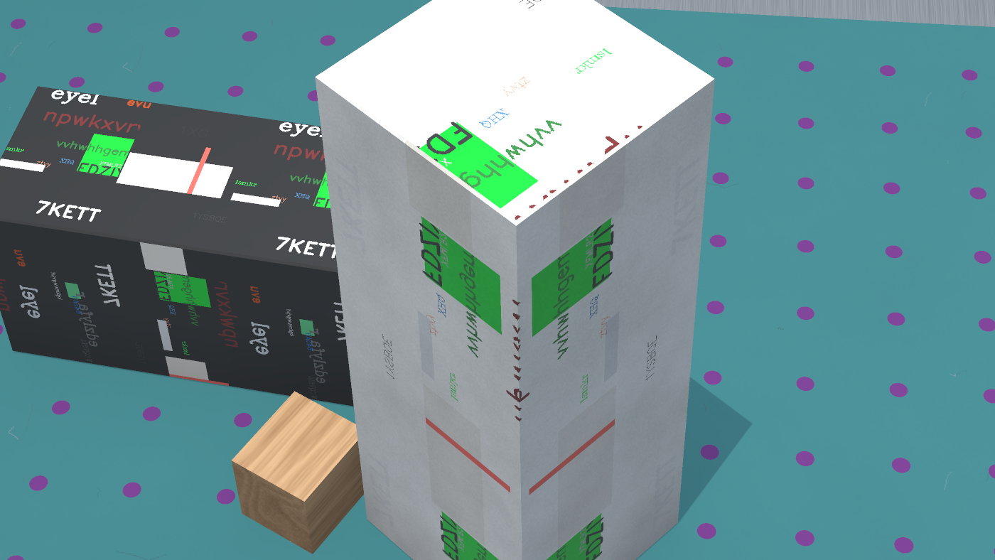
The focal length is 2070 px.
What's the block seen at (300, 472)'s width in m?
About 0.04 metres.
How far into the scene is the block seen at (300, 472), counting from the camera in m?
About 0.68 metres.
